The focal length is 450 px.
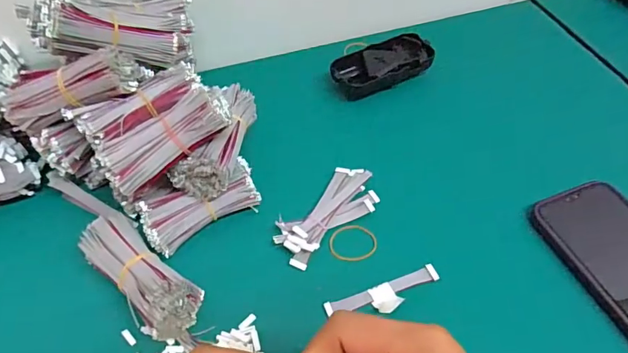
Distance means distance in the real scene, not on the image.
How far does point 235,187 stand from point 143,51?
0.433 feet

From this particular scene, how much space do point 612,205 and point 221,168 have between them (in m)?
0.321

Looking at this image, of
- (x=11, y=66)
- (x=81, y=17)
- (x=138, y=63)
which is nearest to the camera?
(x=81, y=17)

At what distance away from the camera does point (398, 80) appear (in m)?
0.478

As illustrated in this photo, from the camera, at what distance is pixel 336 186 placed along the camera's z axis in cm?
39.7

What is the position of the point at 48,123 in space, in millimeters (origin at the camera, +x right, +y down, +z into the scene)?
(-212, -42, 355)

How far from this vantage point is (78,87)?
33.8cm

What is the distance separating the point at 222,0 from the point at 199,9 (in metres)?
0.028

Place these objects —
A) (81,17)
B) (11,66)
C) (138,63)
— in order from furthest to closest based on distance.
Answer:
(11,66), (138,63), (81,17)

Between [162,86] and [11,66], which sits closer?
[162,86]

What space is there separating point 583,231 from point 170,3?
1.367 ft

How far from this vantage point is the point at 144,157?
0.322 m

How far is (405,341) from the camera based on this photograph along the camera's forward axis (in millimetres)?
196

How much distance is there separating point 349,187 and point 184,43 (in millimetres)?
202

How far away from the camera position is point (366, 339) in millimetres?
201

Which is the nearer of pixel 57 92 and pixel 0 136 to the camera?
pixel 57 92

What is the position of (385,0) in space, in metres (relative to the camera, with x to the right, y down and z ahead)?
(0.086, -0.212, 0.538)

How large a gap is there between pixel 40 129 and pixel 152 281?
16.1 centimetres

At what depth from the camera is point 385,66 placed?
0.477m

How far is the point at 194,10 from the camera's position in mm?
494

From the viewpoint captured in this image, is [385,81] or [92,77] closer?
[92,77]

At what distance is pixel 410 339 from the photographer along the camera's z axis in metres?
0.196

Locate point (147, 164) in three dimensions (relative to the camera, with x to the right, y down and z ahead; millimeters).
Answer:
(-120, -9, 322)
